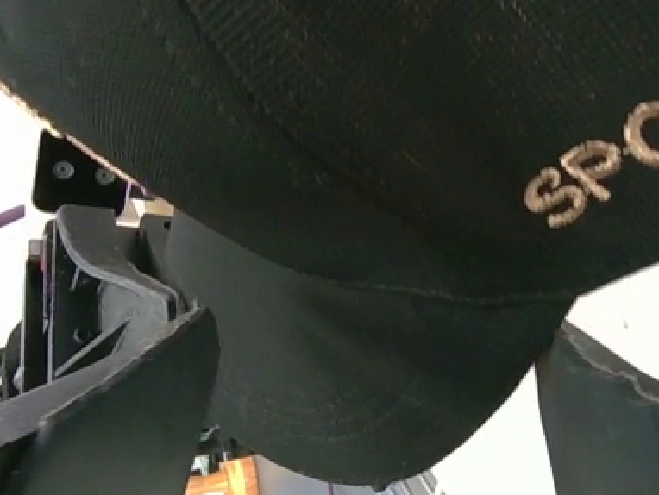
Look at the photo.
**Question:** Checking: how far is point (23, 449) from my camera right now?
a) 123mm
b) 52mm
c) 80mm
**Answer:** c) 80mm

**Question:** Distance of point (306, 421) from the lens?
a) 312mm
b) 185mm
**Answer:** b) 185mm

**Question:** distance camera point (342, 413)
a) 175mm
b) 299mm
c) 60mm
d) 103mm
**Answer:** a) 175mm

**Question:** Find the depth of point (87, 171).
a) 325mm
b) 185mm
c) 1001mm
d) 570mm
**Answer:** a) 325mm

